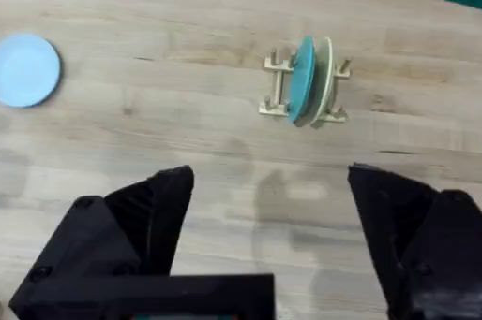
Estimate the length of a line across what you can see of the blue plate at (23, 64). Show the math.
True span: about 11.5 cm
Edge pixels: (22, 34), (22, 107)
Apparent span = 107 - 34 = 73 px
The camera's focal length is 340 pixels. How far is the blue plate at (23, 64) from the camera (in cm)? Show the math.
Distance from the camera = focal length * true span / apparent span = 340 * 11.5 / 73 = 53.6 cm
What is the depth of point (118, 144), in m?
0.52
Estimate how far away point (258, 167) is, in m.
0.51
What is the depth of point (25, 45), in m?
0.53
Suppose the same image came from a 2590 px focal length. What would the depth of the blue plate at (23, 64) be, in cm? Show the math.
Distance from the camera = focal length * true span / apparent span = 2590 * 11.5 / 73 = 408.0 cm
